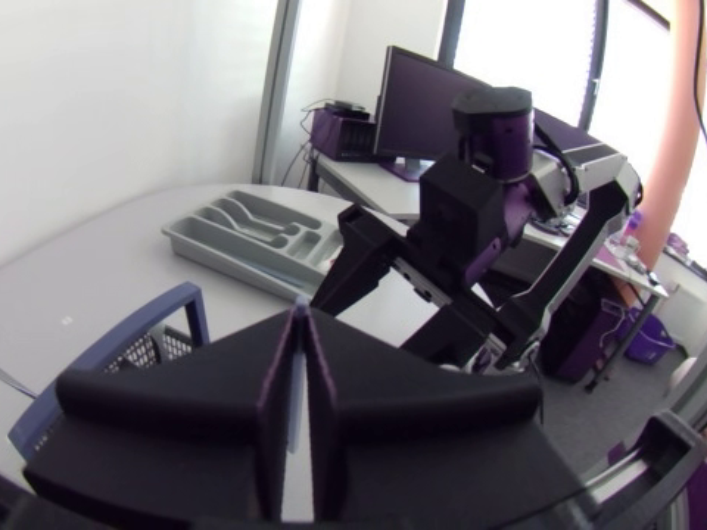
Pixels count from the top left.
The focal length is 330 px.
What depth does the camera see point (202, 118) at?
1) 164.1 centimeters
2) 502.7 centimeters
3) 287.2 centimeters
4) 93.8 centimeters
4
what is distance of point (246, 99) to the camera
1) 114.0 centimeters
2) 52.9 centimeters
1
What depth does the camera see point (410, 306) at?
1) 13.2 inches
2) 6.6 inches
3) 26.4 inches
3
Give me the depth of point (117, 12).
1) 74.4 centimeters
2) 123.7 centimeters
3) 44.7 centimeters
3
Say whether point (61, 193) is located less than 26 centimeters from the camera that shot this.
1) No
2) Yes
1
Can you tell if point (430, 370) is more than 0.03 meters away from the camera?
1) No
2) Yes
2
